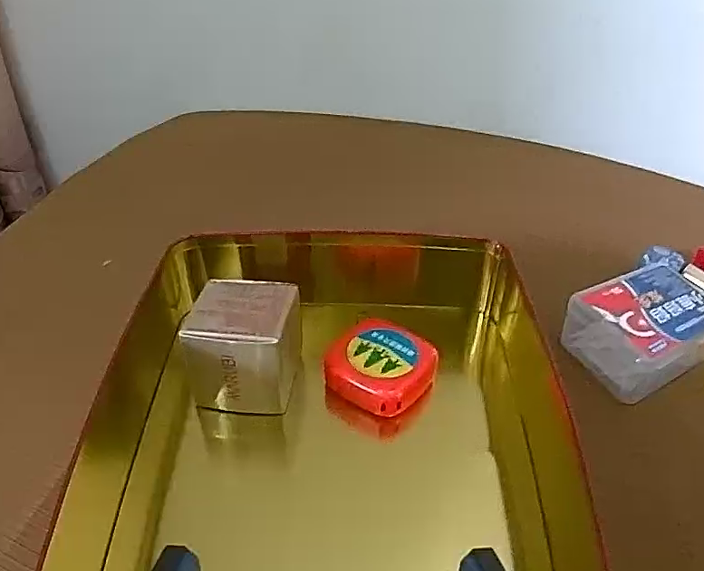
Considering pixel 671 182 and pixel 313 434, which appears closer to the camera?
pixel 313 434

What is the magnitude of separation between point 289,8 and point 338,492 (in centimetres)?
52.6

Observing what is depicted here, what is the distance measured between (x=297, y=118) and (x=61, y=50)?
0.39 metres

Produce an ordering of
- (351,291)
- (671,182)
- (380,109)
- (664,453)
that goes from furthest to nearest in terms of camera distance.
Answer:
(380,109) > (671,182) > (351,291) > (664,453)

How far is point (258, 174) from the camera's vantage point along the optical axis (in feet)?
1.66

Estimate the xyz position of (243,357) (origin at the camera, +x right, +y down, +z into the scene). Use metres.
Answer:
(-0.050, 0.033, 0.253)

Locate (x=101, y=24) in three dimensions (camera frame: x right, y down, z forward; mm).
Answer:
(-327, -370, 647)

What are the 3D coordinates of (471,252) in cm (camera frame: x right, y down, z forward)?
(6.5, -2.0, 30.4)

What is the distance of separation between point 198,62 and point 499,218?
0.43 metres

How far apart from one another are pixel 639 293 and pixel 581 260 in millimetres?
94

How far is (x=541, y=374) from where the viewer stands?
234 millimetres

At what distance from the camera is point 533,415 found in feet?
0.79

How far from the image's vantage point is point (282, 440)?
0.26 meters

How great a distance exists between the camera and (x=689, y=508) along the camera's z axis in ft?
0.71

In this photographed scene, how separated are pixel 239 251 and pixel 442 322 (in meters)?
0.12

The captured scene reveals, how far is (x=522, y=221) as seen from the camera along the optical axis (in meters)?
0.42

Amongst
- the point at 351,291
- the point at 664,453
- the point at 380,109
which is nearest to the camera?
the point at 664,453

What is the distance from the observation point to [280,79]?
0.62 meters

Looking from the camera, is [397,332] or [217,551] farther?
[397,332]

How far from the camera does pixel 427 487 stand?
0.24m

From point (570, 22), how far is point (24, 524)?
0.59 m

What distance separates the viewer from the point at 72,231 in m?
0.45

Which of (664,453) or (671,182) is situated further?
(671,182)
